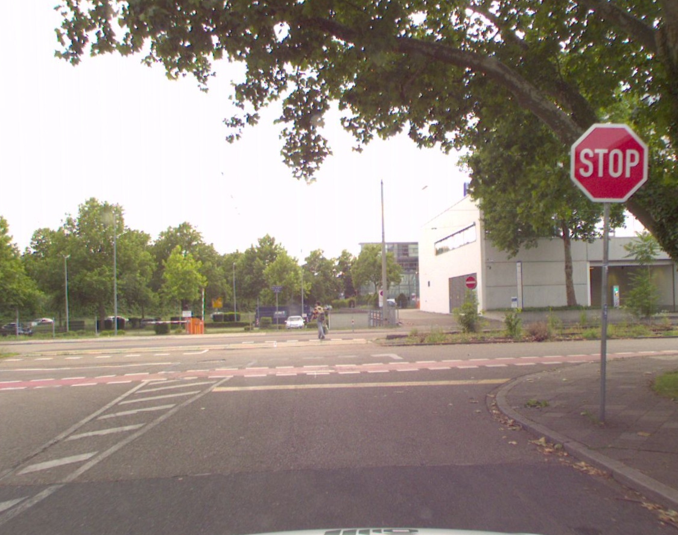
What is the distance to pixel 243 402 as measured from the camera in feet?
30.0

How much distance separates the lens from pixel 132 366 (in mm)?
16720

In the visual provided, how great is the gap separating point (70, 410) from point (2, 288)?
6659 centimetres

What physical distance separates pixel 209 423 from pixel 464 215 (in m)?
44.4

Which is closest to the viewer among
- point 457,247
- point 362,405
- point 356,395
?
point 362,405

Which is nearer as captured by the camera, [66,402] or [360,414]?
[360,414]

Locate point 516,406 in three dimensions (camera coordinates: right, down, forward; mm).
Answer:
(2607, 2007, 8273)

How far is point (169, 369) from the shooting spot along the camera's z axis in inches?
594

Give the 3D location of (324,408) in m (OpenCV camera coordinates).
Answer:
(-0.19, 2.07, 8.61)

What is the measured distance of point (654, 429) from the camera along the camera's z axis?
620cm

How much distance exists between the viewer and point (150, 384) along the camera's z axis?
12.0 meters

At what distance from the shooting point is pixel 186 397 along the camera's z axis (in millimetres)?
9842

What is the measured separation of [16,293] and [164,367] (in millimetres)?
60287

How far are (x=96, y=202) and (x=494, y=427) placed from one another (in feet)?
267

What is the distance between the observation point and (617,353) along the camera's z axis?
50.3 feet

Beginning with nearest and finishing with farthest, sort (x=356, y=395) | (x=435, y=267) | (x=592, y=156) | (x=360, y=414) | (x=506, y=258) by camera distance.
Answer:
(x=592, y=156) < (x=360, y=414) < (x=356, y=395) < (x=506, y=258) < (x=435, y=267)

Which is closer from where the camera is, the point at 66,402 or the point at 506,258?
the point at 66,402

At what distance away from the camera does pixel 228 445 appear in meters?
6.35

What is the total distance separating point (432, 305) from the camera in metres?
62.4

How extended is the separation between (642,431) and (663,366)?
679 cm

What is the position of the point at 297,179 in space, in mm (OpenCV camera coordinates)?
(-874, -1933, 13361)

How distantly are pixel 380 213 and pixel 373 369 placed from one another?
85.7 ft

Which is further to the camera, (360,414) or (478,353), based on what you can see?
(478,353)
